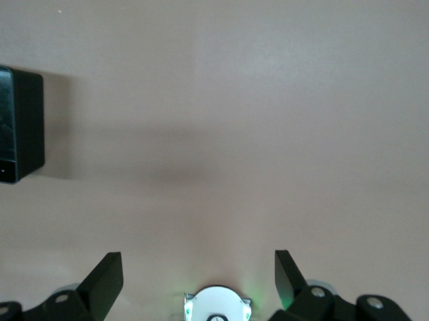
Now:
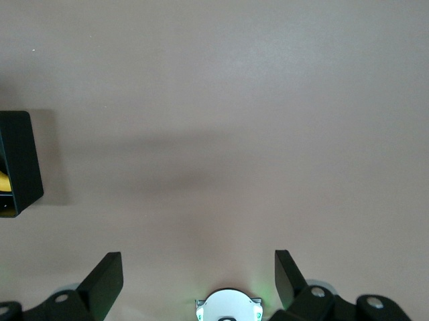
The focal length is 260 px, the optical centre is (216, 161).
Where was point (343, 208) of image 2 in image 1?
[346, 221]
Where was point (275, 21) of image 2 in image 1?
[315, 25]
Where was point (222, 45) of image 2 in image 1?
[258, 41]
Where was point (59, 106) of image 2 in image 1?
[77, 75]
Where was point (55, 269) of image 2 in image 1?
[43, 244]
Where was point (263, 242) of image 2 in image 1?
[263, 244]
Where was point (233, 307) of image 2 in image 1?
[224, 305]
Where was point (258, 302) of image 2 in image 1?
[247, 303]
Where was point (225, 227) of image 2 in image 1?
[228, 223]
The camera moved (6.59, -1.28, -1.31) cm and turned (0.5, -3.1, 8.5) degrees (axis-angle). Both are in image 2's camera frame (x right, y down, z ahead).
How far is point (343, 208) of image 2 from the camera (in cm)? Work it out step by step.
Same point in image 1: (346, 221)
Lens distortion: small
Corrected for the turn = (346, 221) rotated by (-0.5, 3.1, -8.5) degrees = (372, 204)
Parallax in x = 372 - 343 = 29 px
Pixels from centre = 372 - 216 = 156 px
Depth = (focal length × move right - pixels from centre × move ahead) / parallax = (260 × 6.59 - 156 × (-1.31)) / 29 = (1713.4 - (-204.36)) / 29 = 1917.76 / 29 = 66.1 cm
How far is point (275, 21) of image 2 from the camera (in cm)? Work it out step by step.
Same point in image 1: (315, 25)
Lens distortion: small
Corrected for the turn = (315, 25) rotated by (-0.5, 3.1, -8.5) degrees = (309, 11)
Parallax in x = 309 - 275 = 34 px
Pixels from centre = 309 - 216 = 93 px
Depth = (focal length × move right - pixels from centre × move ahead) / parallax = (260 × 6.59 - 93 × (-1.31)) / 34 = (1713.4 - (-121.83)) / 34 = 1835.23 / 34 = 54.0 cm
